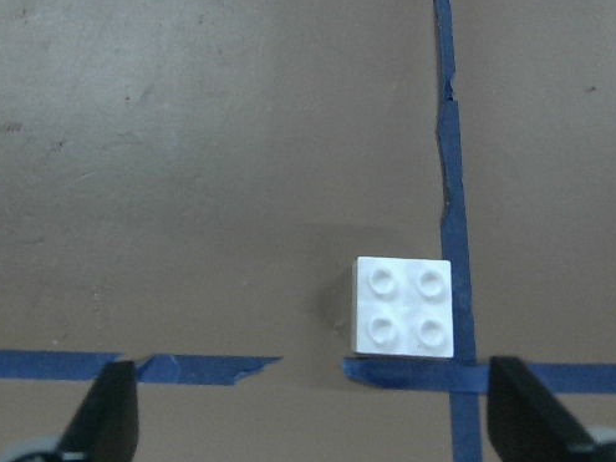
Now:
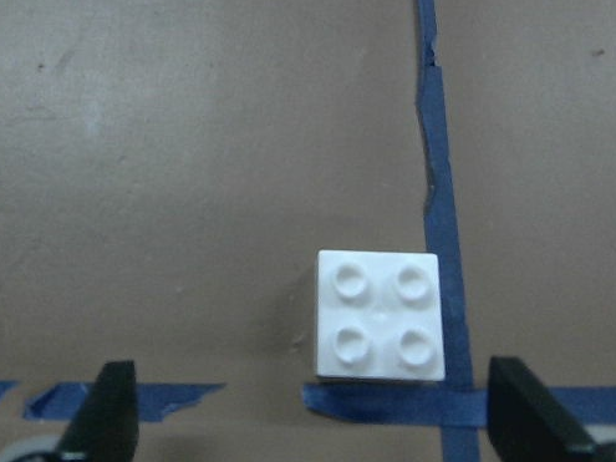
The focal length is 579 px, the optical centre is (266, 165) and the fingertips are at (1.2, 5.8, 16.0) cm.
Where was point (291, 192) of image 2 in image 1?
[333, 206]
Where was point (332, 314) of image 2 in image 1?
[368, 306]
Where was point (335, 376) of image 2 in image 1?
[370, 353]
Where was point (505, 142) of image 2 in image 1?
[509, 166]
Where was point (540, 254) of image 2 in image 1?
[534, 258]
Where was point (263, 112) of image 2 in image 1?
[310, 139]
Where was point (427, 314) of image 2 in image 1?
[441, 307]
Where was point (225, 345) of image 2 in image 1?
[282, 327]
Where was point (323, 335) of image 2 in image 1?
[360, 323]
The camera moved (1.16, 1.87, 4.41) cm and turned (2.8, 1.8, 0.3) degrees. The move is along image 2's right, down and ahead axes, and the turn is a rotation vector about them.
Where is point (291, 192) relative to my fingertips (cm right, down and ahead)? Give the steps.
Same point in image 1: (333, 206)
Lens distortion: small
Without the rotation = (333, 206) rotated by (-2.8, -1.8, -0.3) degrees = (315, 234)
Parallax in y = 234 - 192 = 42 px
Pixels from centre = 234 - 165 = 69 px
Depth = (focal length * move down - pixels from centre * move ahead) / parallax = (579 * 1.87 - 69 * 4.41) / 42 = (1082.73 - 304.29) / 42 = 778.44 / 42 = 18.5 cm
Right of the camera = (x - centre x) * depth / focal length = (291 - 266) * 18.5 / 579 = 0.8 cm
Down from the camera = (y - centre y) * depth / focal length = (192 - 165) * 18.5 / 579 = 0.9 cm
From the fingertips = (right, down, depth) - fingertips = (0.8, 0.9, 18.5) - (1.2, 5.8, 16.0) = (-0.4, -4.9, 2.5) cm
Between the fingers? no
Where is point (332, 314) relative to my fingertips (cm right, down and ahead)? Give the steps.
Same point in image 1: (368, 306)
Lens distortion: small
Without the rotation = (368, 306) rotated by (-2.8, -1.8, -0.3) degrees = (351, 335)
Parallax in y = 335 - 314 = 21 px
Pixels from centre = 335 - 165 = 170 px
Depth = (focal length * move down - pixels from centre * move ahead) / parallax = (579 * 1.87 - 170 * 4.41) / 21 = (1082.73 - 749.7) / 21 = 333.03 / 21 = 15.9 cm
Right of the camera = (x - centre x) * depth / focal length = (332 - 266) * 15.9 / 579 = 1.8 cm
Down from the camera = (y - centre y) * depth / focal length = (314 - 165) * 15.9 / 579 = 4.1 cm
From the fingertips = (right, down, depth) - fingertips = (1.8, 4.1, 15.9) - (1.2, 5.8, 16.0) = (0.6, -1.7, -0.1) cm
Between the fingers? maybe
